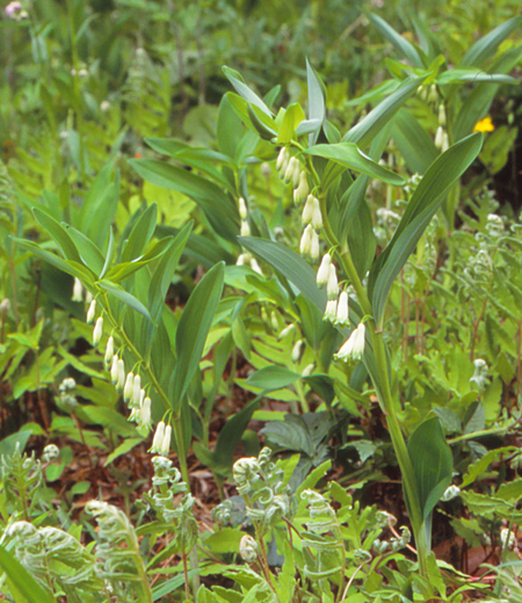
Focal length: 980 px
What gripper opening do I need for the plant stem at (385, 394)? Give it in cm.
Looks like 0.7 cm.
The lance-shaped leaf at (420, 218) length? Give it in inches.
Probably 4.9 in.
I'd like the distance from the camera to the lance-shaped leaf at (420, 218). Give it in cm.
57.8 cm, roughly.
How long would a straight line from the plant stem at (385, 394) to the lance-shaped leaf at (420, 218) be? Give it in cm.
~11.5 cm
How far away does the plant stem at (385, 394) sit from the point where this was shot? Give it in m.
Roughly 0.614 m.
